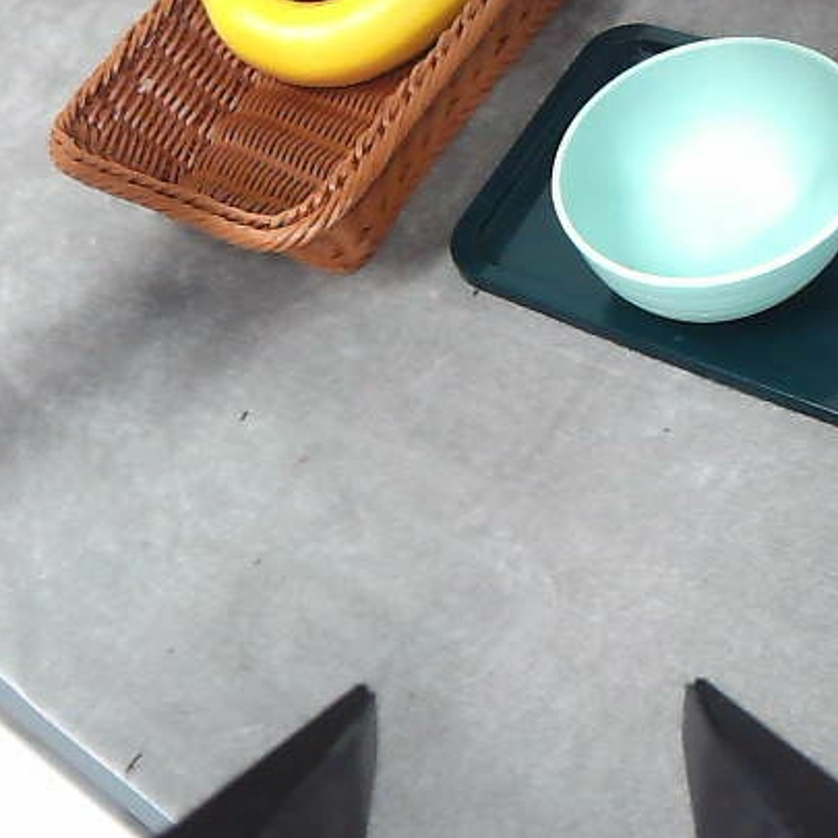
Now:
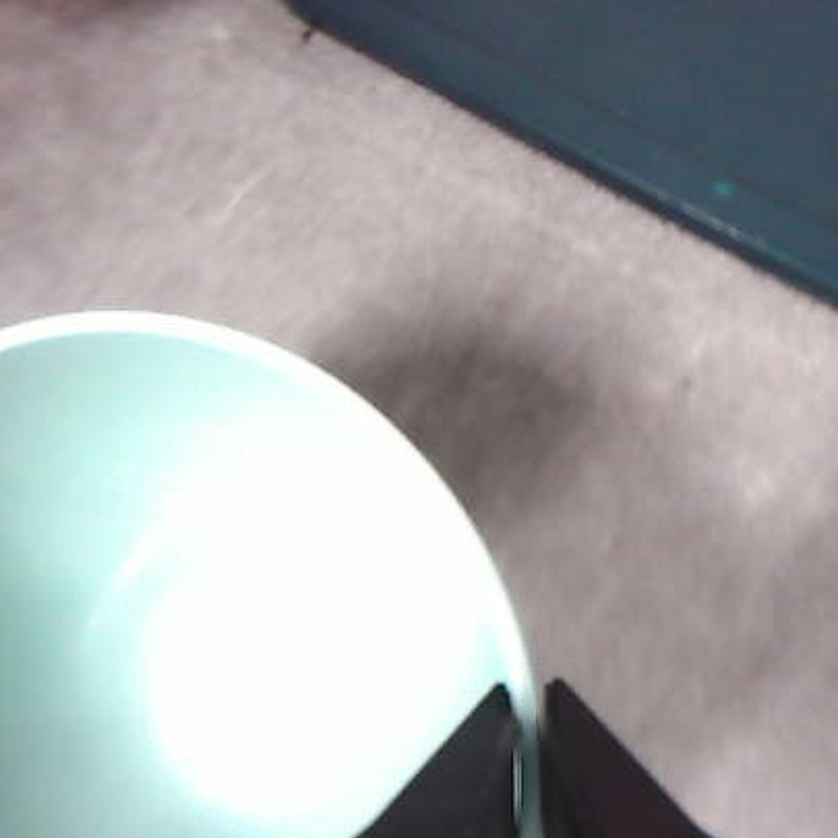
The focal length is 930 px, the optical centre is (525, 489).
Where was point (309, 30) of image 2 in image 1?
[478, 289]
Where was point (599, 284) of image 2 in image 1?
[621, 388]
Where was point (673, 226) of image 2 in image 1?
[657, 359]
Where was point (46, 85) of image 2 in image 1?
[346, 322]
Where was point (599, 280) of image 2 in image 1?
[621, 386]
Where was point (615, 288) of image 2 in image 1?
[629, 389]
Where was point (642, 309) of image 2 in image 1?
[643, 397]
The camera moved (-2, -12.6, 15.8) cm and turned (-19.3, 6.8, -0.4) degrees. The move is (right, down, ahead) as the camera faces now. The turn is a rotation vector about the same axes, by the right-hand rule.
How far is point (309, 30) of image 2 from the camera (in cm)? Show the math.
Match in image 1: (478, 289)
Lens distortion: small
Corrected for the turn = (478, 289) rotated by (19.3, -6.8, 0.4) degrees = (353, -87)
Disparity in y = -87 - 30 = -117 px
Pixels from centre = -87 - 489 = -576 px
Depth = (focal length * move down - pixels from centre * move ahead) / disparity = (930 * (-12.6) - (-576) * 15.8) / (-117) = (-11718 - (-9100.8)) / (-117) = -2617.2 / (-117) = 22.4 cm
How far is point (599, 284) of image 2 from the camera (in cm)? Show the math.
Match in image 1: (621, 388)
Lens distortion: small
Corrected for the turn = (621, 388) rotated by (19.3, -6.8, 0.4) degrees = (515, 47)
Disparity in y = 47 - 284 = -237 px
Pixels from centre = 47 - 489 = -442 px
Depth = (focal length * move down - pixels from centre * move ahead) / disparity = (930 * (-12.6) - (-442) * 15.8) / (-237) = (-11718 - (-6983.6)) / (-237) = -4734.4 / (-237) = 20.0 cm
